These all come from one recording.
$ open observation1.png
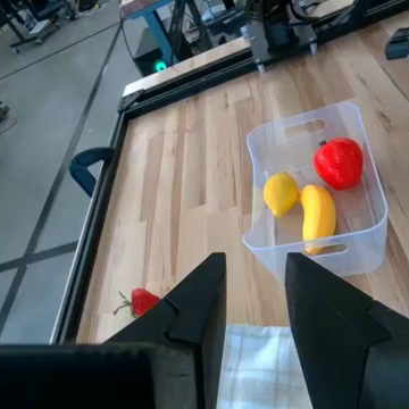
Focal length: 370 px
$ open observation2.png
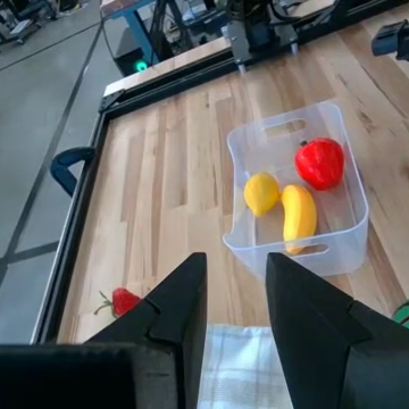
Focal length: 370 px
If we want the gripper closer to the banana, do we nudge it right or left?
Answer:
right
